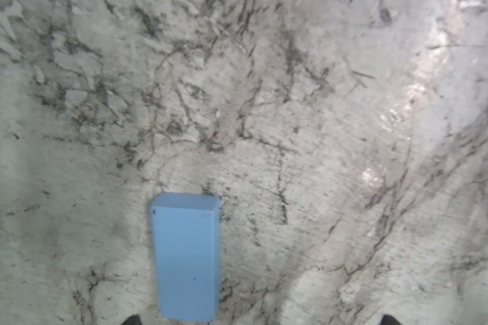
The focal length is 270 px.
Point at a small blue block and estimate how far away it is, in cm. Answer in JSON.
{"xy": [186, 215], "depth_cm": 11.7}
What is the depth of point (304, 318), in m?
0.15
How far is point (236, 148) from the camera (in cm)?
12.1
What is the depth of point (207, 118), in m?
0.12
